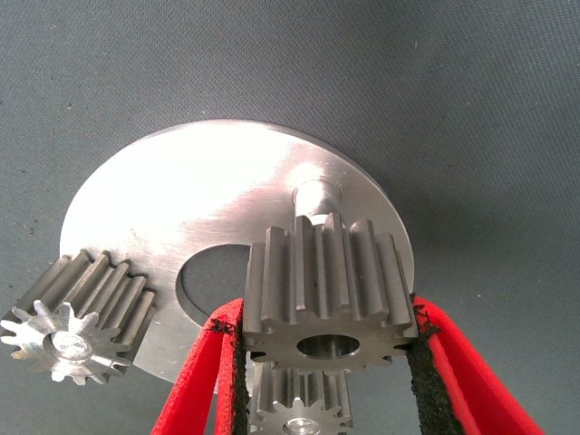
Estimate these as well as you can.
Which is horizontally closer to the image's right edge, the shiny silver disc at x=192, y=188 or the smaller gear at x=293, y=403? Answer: The smaller gear.
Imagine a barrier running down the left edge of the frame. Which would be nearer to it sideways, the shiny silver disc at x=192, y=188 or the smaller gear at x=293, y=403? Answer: The shiny silver disc.
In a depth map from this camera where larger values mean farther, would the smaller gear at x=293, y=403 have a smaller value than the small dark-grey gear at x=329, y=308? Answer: No.
